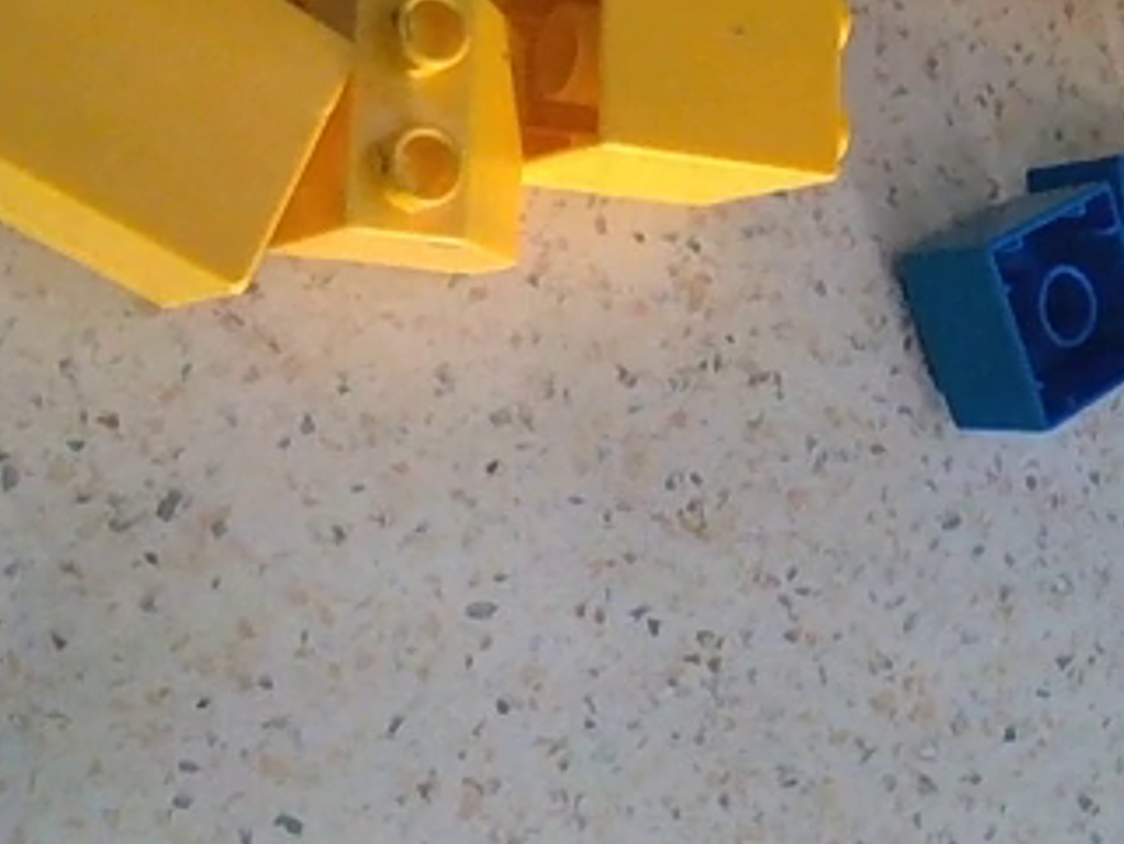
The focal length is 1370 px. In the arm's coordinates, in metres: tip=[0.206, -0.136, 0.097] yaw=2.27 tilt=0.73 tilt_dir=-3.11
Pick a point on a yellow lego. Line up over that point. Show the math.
Yellow lego: pixel (110, 92)
Spot straight below the gripper: (139, 616)
Error right in the image ~ -0.012 m
Error up in the image ~ 0.059 m
Image right, in the arm's axes = (cos(yaw), sin(yaw)) = (cos(2.27), sin(2.27)) = (-0.644, 0.765)
Image up, in the arm's axes = (-sin(yaw), cos(yaw)) = (-0.765, -0.644)
Move = error right * image right + error up * image up = -0.012 * (-0.644, 0.765) + 0.059 * (-0.765, -0.644) = (-0.037, -0.047) m
Target = tip + move = (0.206, -0.136) + (-0.037, -0.047) = (0.169, -0.183) m
Length of the move = sqrt((-0.037)**2 + (-0.047)**2) = 0.060 m
Lined up before the move (within 0.02 m)? 0.060 >= 0.02, so no
